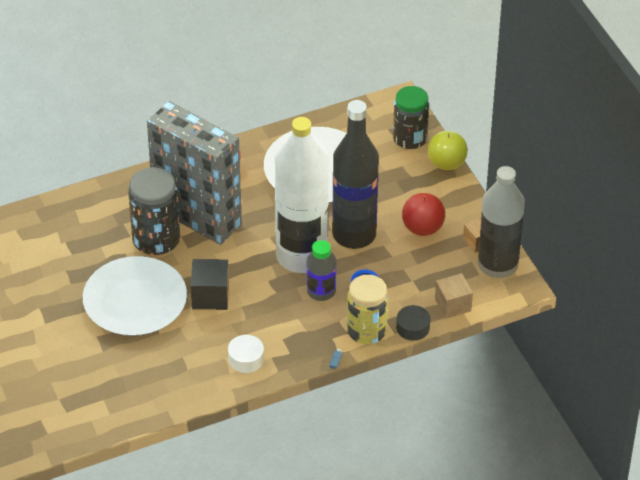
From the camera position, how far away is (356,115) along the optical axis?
3781 millimetres

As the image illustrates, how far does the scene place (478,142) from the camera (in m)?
5.087

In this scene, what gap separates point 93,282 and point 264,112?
1.312 m

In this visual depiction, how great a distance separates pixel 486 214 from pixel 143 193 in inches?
22.31

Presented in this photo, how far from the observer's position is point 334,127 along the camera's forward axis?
4180 mm

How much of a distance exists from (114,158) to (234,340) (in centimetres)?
132.0

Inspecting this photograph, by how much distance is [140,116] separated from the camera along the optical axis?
5.137 meters

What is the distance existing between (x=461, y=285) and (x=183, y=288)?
0.461 meters

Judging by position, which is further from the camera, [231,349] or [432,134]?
[432,134]

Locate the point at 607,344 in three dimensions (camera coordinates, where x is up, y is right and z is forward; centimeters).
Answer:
(-18.9, 52.1, 425.1)

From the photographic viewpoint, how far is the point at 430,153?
4083 millimetres

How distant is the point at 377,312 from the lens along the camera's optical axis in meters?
3.783

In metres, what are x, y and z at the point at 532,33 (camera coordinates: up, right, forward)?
(0.364, 0.375, 4.141)

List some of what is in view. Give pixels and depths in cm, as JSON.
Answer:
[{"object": "bottle", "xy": [501, 226], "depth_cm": 384.7}]

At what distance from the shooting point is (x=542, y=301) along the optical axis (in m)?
3.908

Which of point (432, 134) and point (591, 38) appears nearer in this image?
point (591, 38)

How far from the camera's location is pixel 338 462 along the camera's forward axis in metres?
4.507
